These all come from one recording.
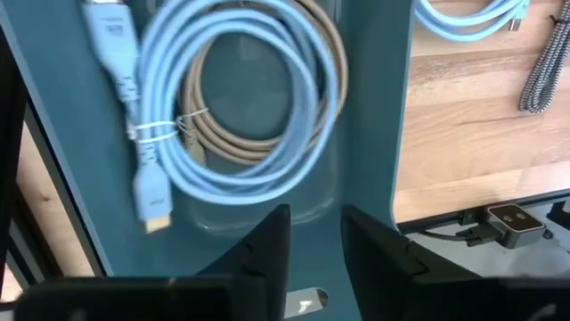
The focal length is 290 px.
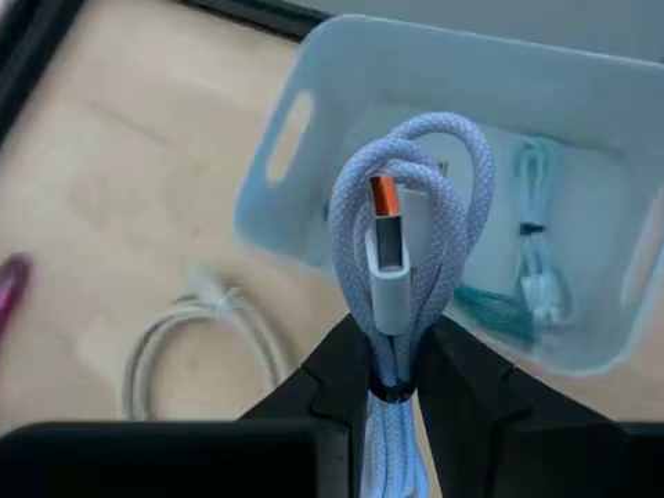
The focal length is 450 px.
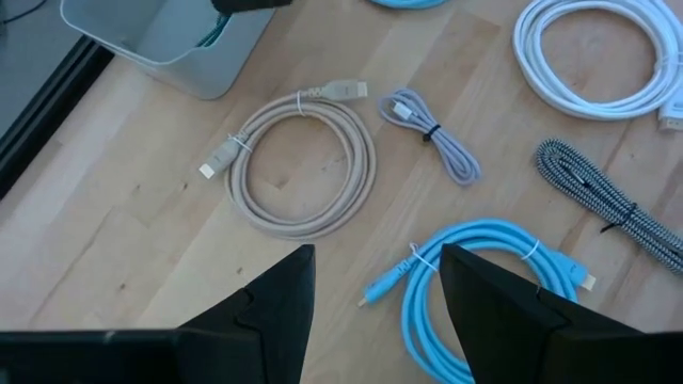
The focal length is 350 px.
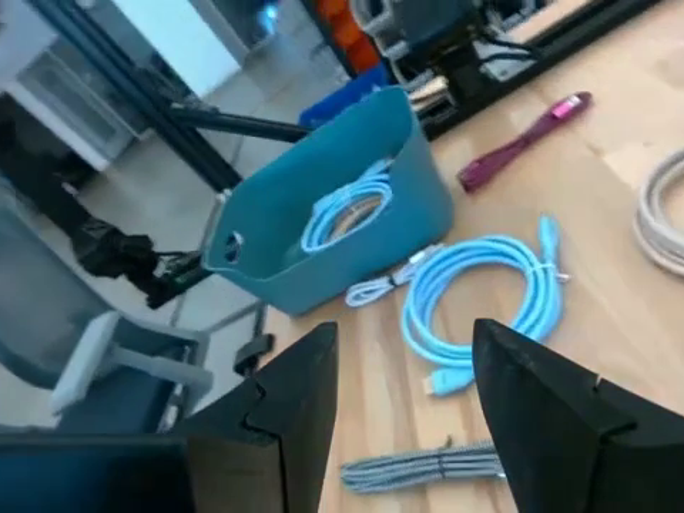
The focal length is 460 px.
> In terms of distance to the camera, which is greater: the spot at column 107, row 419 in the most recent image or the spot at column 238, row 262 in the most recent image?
The spot at column 107, row 419 in the most recent image
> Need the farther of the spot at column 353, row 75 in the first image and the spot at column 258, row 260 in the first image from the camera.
The spot at column 353, row 75 in the first image
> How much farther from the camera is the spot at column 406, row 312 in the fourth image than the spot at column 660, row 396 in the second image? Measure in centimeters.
20.6cm
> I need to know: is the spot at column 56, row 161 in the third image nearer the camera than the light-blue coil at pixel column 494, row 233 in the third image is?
No
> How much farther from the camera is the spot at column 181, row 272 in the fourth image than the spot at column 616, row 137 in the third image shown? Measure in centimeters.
52.2cm
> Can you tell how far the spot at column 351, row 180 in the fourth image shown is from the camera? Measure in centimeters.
About 62.5cm
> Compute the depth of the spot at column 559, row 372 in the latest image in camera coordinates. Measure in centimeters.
About 7.4cm
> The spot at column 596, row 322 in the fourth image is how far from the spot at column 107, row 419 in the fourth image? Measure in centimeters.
About 134.4cm
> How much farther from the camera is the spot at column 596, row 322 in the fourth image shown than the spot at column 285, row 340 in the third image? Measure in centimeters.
25.2cm
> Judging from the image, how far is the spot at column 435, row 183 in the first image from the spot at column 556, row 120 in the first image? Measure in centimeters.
About 15.7cm
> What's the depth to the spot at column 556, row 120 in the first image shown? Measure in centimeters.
About 32.8cm
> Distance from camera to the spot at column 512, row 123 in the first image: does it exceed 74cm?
No
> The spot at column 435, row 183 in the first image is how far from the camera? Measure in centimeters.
About 32.9cm
